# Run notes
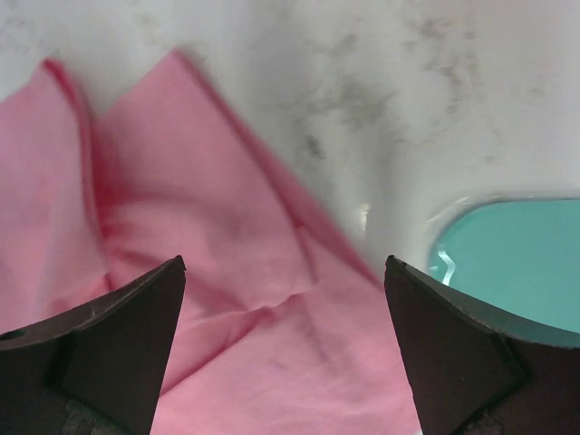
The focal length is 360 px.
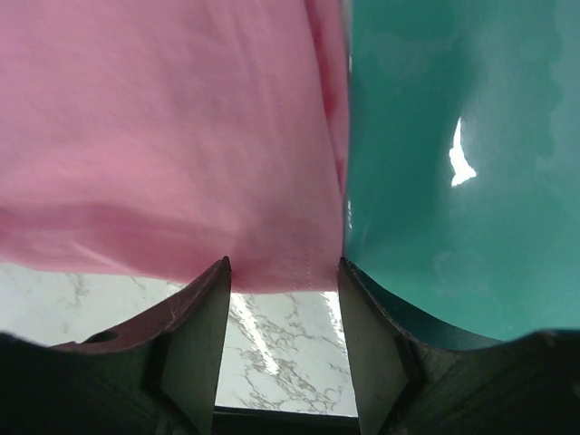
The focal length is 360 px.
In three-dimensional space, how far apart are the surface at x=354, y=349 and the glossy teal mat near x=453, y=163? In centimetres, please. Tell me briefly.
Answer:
I get 7.1 cm.
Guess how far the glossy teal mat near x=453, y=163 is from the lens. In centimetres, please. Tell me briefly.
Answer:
It's about 12.1 cm away.
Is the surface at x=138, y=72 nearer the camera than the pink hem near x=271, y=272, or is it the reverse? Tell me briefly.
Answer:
The surface at x=138, y=72, by the look of it.
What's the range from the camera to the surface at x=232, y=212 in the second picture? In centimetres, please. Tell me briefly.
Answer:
Estimated at 15.3 cm.
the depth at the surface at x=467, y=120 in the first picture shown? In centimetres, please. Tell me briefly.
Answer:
The surface at x=467, y=120 in the first picture shown sits about 16.4 cm away.
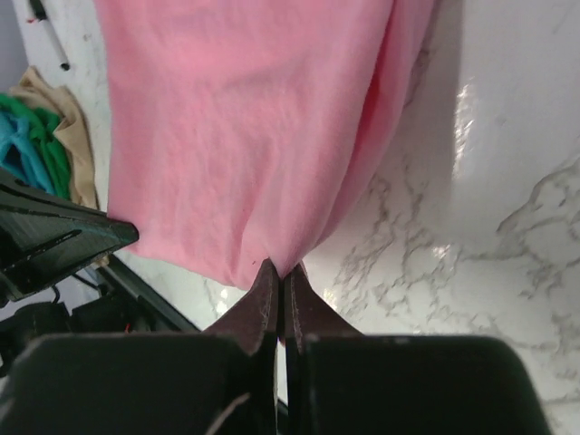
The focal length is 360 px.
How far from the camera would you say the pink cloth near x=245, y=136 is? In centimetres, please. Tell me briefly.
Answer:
It's roughly 19.1 cm from the lens.
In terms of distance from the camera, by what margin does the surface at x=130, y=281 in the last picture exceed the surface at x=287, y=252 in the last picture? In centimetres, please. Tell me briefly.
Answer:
Something like 36.6 cm.
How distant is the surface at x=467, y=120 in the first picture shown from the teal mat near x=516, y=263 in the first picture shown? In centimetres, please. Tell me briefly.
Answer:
Estimated: 7.3 cm.
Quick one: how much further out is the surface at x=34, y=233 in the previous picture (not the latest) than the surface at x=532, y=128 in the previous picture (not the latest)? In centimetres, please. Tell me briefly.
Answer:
Around 7.9 cm deeper.
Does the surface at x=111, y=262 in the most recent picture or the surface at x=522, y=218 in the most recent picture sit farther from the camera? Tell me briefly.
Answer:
It would be the surface at x=111, y=262 in the most recent picture.
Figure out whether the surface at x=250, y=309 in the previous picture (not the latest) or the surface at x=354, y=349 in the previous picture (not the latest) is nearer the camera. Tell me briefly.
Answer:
It's the surface at x=354, y=349 in the previous picture (not the latest).
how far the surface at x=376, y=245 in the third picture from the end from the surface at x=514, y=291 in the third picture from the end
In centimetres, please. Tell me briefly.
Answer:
Roughly 7.1 cm in a straight line.
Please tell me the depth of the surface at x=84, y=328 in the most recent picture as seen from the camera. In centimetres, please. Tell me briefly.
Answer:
About 46.7 cm from the camera.
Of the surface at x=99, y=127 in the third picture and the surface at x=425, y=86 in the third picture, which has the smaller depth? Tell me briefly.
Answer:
The surface at x=425, y=86 in the third picture sits closer.
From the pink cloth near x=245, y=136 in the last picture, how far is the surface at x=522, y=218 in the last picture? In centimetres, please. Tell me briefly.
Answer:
It's about 13.3 cm.
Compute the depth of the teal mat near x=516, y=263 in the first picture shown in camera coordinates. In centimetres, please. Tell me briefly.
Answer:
17.0 cm from the camera.
